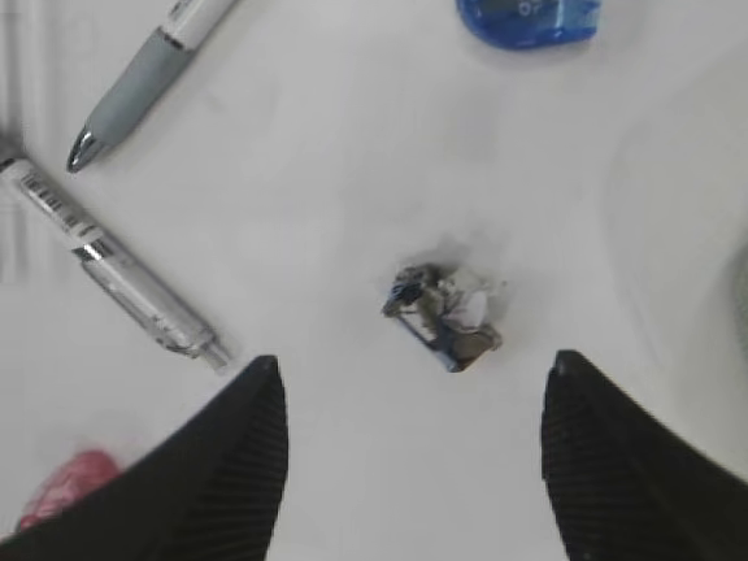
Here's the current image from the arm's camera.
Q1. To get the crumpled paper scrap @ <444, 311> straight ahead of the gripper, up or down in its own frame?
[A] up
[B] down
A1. B

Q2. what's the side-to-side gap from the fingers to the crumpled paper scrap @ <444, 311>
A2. 1.2 cm to the right.

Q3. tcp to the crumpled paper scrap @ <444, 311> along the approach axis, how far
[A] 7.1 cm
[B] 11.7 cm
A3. A

